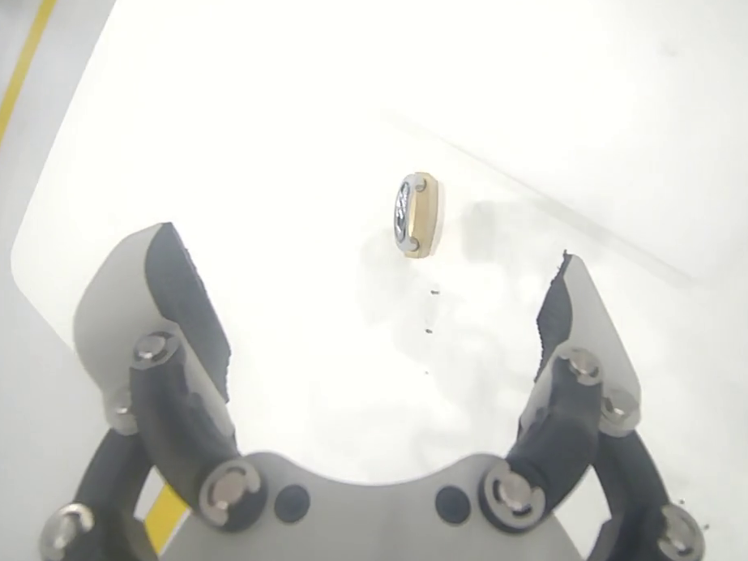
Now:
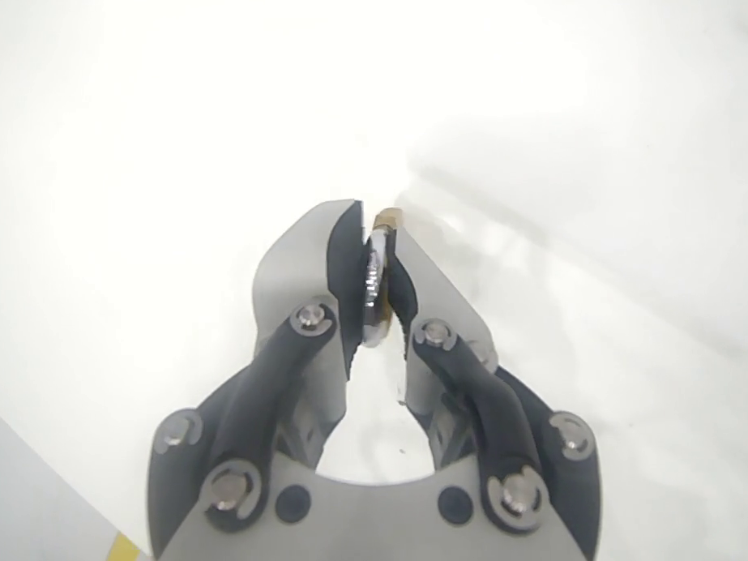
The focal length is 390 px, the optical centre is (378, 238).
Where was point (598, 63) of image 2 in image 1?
[570, 78]
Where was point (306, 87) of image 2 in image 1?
[368, 96]
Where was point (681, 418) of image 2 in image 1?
[647, 339]
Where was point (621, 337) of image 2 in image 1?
[595, 273]
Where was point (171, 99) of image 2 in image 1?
[268, 105]
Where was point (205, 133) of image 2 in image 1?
[291, 128]
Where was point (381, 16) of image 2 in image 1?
[422, 49]
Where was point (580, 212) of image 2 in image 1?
[561, 180]
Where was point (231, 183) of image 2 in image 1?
[307, 164]
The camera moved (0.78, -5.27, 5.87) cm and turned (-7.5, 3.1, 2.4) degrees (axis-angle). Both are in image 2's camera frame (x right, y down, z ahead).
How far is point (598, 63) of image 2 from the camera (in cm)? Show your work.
In image 1: (570, 78)
Lens distortion: small
Without the rotation = (570, 78) rotated by (7.5, -3.1, -2.4) degrees = (548, 12)
Disparity in y = 12 − 63 = -51 px
Pixels from centre = 12 − 238 = -226 px
Depth = (focal length × move down − pixels from centre × move ahead) ÷ disparity = (390 × (-5.27) − (-226) × 5.87) ÷ (-51) = (-2055.3 − (-1326.62)) ÷ (-51) = -728.68 ÷ (-51) = 14.3 cm
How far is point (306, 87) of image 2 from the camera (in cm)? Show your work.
In image 1: (368, 96)
Lens distortion: small
Without the rotation = (368, 96) rotated by (7.5, -3.1, -2.4) degrees = (338, 35)
Disparity in y = 35 − 87 = -52 px
Pixels from centre = 35 − 238 = -203 px
Depth = (focal length × move down − pixels from centre × move ahead) ÷ disparity = (390 × (-5.27) − (-203) × 5.87) ÷ (-52) = (-2055.3 − (-1191.61)) ÷ (-52) = -863.69 ÷ (-52) = 16.6 cm
